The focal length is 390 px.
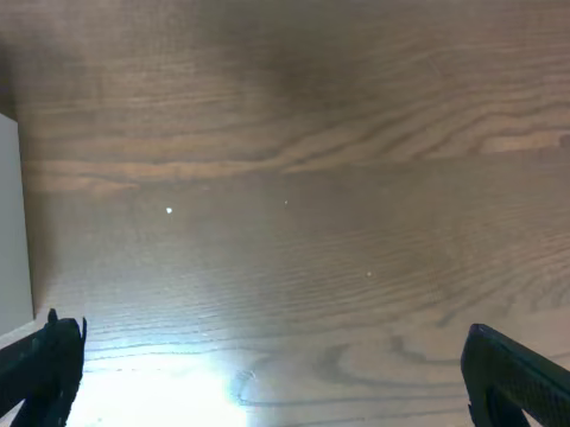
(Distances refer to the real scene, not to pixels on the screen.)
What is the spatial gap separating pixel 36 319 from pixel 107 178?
0.480ft

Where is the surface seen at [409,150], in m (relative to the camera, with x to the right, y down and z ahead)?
(0.132, -0.068, 0.416)

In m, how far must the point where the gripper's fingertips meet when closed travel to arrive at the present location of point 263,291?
0.29

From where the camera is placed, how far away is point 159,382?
36.3cm

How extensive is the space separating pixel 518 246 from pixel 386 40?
0.878 feet

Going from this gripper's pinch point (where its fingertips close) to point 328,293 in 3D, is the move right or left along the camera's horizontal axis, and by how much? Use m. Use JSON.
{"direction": "right", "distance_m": 0.047}

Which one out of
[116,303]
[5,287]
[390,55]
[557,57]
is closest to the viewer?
[5,287]

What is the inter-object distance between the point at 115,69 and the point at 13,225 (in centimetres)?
17.4

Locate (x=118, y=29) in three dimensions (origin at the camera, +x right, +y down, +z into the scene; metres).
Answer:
(-0.165, -0.182, 0.371)

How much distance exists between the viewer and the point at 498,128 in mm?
435

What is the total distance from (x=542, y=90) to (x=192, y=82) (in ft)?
1.28

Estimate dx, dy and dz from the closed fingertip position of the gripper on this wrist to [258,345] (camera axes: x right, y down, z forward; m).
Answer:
(-0.023, 0.096, 0.285)

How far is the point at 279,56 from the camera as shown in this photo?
0.40m

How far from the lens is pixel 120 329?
35.9 cm

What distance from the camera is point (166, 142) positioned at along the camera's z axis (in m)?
0.37

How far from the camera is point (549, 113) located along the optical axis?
447 millimetres

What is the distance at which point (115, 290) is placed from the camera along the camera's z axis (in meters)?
0.36

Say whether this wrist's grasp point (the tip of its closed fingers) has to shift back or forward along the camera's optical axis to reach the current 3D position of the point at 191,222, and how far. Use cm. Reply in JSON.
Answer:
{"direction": "forward", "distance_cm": 28.0}

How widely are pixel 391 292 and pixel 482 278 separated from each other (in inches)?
4.16

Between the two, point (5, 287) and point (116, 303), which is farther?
point (116, 303)

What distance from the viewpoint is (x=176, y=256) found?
371 millimetres

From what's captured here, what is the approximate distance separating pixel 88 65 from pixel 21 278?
0.685 ft

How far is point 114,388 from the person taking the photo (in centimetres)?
35.6

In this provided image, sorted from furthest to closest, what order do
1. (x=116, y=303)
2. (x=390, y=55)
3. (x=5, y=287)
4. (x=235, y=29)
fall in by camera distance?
(x=390, y=55) > (x=235, y=29) > (x=116, y=303) > (x=5, y=287)

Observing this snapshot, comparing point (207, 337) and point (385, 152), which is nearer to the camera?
point (207, 337)

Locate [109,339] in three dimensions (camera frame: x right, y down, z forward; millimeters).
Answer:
(-166, 120, 357)
